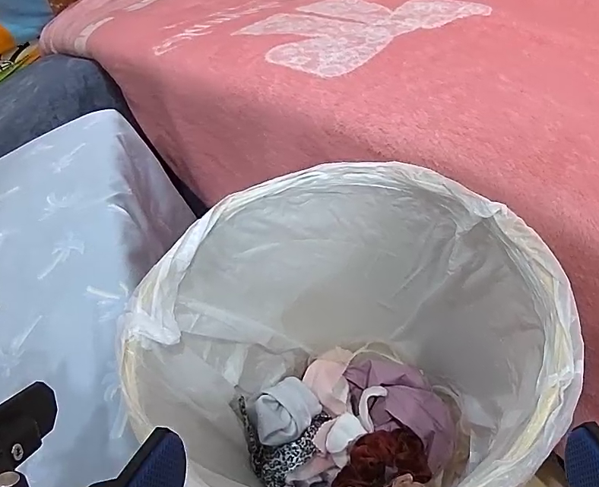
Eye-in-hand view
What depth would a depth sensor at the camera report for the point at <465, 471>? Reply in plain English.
The distance from the camera to the point at <465, 471> comes out to 332 millimetres.
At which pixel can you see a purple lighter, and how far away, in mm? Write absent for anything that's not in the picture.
absent
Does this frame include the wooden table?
no
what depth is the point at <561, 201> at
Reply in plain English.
The point at <561, 201> appears at a camera distance of 246 millimetres.
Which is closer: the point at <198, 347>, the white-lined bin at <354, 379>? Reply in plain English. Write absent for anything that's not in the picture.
Between the point at <198, 347> and the white-lined bin at <354, 379>, the one closer to the camera is the point at <198, 347>.
